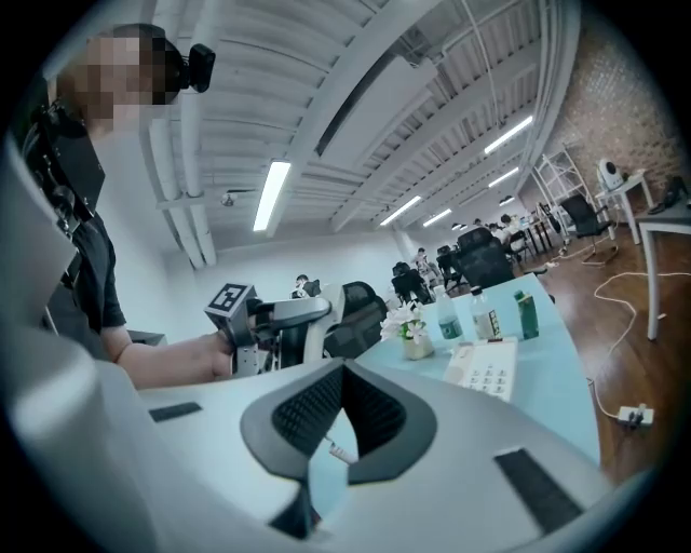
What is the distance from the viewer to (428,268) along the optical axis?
3.754 metres

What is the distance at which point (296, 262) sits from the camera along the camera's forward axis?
307.2 cm

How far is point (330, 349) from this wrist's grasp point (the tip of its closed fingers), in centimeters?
73.8

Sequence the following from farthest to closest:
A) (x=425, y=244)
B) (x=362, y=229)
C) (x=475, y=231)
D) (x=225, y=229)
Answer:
(x=425, y=244)
(x=362, y=229)
(x=225, y=229)
(x=475, y=231)

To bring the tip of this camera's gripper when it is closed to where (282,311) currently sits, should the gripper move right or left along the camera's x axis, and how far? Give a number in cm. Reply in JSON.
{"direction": "left", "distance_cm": 7.3}

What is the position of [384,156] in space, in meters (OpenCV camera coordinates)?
(0.652, -2.027, 2.356)

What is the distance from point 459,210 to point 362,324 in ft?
17.524

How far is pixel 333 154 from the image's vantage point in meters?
1.750

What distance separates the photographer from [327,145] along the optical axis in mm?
1577

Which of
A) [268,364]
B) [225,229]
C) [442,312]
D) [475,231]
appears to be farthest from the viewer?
[225,229]

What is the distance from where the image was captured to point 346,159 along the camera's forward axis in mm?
1883

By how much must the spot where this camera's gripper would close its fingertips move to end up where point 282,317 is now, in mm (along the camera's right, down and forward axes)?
(-72, -2, 85)

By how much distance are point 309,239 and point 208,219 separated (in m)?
1.911

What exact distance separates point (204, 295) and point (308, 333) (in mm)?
2963

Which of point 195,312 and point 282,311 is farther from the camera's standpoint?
point 195,312

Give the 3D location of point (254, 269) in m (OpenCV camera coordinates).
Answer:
(-1.624, -0.115, 2.658)

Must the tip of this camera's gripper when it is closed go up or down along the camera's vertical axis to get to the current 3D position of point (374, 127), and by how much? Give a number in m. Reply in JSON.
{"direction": "up", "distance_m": 1.773}

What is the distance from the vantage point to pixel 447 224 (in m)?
4.519

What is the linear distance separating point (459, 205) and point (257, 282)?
226.47 inches

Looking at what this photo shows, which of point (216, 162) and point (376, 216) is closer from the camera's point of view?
point (216, 162)

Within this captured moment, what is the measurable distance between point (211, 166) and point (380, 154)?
245.9cm

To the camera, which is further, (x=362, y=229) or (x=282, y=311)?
(x=362, y=229)

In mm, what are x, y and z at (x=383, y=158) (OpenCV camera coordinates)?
(641, -2014, 2398)

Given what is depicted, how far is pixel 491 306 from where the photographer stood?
0.329m

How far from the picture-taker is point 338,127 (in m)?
1.409

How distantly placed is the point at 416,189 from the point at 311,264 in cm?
307.1

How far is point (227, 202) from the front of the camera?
1456 mm
